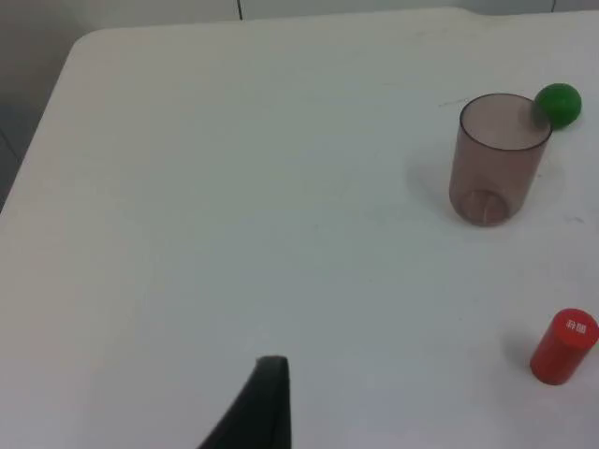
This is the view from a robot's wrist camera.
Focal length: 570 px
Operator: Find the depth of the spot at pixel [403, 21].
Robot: roughly 0.739 m
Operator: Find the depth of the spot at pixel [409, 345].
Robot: roughly 0.437 m
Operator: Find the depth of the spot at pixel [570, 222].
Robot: roughly 0.506 m
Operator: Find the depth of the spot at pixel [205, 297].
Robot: roughly 0.475 m
